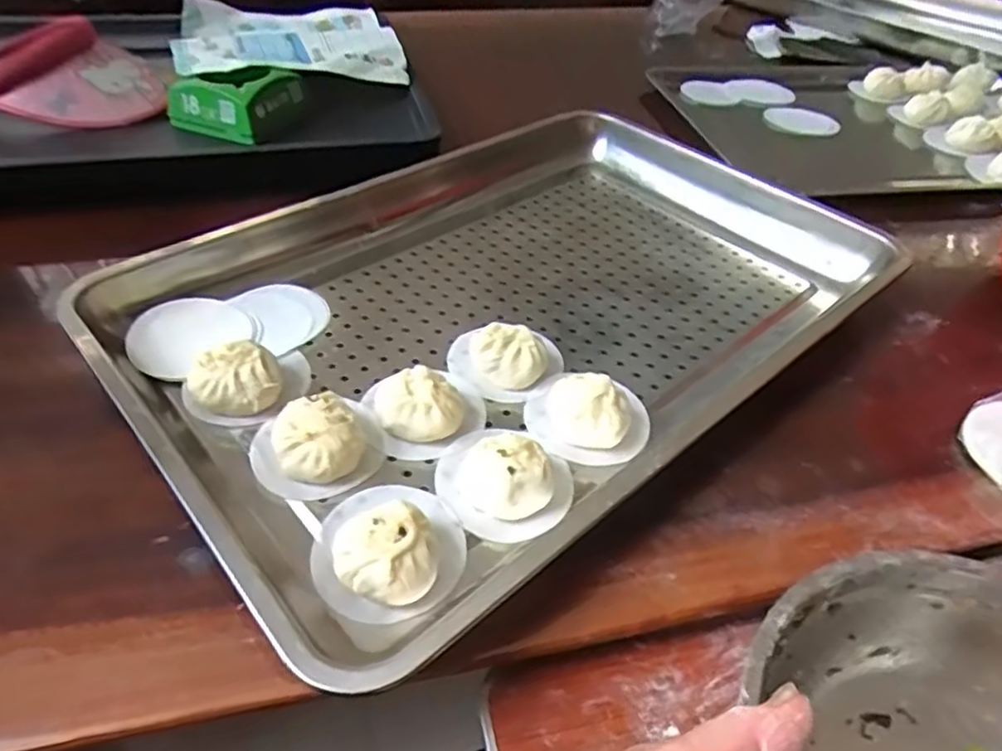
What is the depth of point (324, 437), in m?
0.40
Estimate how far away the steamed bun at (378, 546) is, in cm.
35.9
